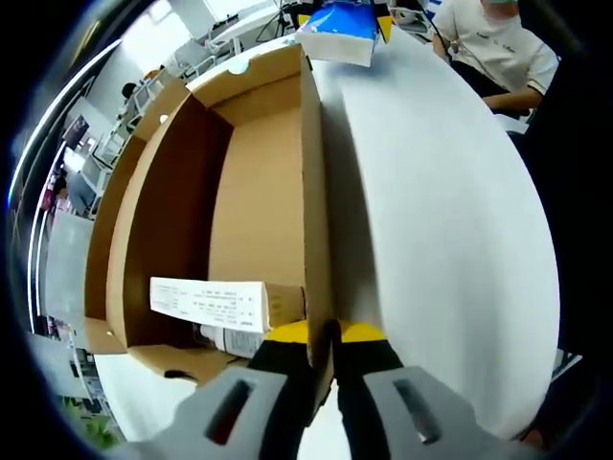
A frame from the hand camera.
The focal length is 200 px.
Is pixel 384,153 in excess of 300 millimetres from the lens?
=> Nope.
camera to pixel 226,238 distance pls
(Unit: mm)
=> 188 millimetres.
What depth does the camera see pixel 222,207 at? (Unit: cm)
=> 20.2 centimetres.
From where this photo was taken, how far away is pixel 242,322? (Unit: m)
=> 0.093 metres.
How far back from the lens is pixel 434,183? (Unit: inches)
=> 6.3 inches.
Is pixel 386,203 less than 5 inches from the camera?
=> Nope.
